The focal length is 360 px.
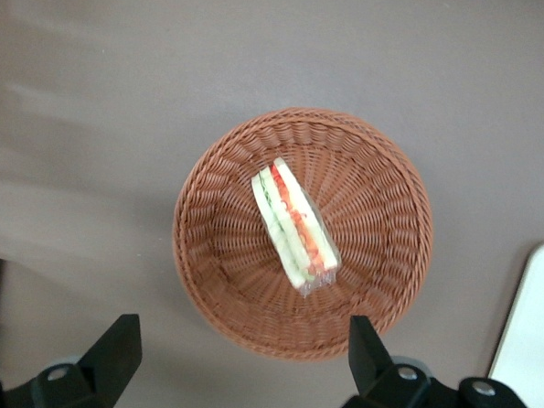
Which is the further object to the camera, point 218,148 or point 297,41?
point 297,41

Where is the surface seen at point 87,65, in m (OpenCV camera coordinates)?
(-0.225, -0.169, 0.433)

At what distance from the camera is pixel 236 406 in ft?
1.601

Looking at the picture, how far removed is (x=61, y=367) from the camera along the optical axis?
0.107m

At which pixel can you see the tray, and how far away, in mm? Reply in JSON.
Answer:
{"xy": [537, 339], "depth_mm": 469}

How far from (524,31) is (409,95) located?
0.153 m

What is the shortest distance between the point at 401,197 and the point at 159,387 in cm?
40.9

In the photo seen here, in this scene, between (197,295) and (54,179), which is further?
(54,179)

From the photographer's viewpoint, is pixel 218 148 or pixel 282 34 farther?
pixel 282 34

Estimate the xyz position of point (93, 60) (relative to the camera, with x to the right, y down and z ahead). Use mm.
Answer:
(-217, -174, 432)

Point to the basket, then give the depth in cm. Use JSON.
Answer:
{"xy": [382, 257], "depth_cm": 44.2}

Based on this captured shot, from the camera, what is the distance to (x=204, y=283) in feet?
1.393

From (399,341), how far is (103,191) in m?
0.436

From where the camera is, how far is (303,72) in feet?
1.412

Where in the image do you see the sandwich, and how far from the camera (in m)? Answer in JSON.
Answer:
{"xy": [293, 225], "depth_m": 0.352}

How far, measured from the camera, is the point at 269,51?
42.8cm

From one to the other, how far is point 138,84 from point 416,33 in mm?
342

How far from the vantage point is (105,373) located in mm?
117

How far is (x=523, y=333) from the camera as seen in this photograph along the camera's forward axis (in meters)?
0.468

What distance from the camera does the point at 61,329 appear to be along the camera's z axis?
47.6 cm
